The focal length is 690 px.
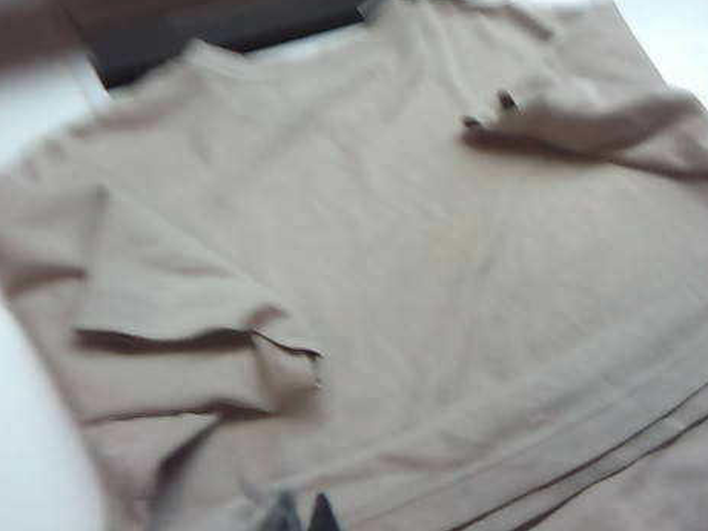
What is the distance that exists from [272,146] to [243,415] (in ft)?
0.614

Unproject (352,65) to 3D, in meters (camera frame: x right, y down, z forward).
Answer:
(-0.001, -0.152, 0.522)

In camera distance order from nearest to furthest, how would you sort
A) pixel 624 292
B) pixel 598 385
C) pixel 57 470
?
pixel 57 470, pixel 598 385, pixel 624 292

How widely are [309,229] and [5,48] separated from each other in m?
0.254

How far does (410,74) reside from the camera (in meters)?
0.527

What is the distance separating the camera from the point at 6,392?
372 millimetres

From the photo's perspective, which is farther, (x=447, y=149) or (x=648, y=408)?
(x=447, y=149)

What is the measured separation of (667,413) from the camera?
1.324ft

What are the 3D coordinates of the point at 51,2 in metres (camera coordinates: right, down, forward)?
(-0.224, -0.195, 0.517)

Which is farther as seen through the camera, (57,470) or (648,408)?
(648,408)

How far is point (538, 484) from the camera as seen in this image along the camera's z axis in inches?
14.56

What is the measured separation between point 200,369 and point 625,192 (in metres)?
0.322

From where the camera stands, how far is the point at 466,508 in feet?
1.175

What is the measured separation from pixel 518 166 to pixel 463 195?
0.053 m

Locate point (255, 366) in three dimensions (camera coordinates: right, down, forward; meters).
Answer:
(-0.055, 0.056, 0.391)

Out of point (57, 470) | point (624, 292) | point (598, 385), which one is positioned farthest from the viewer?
point (624, 292)

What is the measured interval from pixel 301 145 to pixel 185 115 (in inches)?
3.21

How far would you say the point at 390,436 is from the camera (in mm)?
389

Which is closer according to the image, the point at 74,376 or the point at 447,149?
the point at 74,376

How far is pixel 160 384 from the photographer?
1.243 feet

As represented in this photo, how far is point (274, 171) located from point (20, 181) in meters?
0.154

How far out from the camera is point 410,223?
0.462m

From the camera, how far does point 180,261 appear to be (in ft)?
1.351
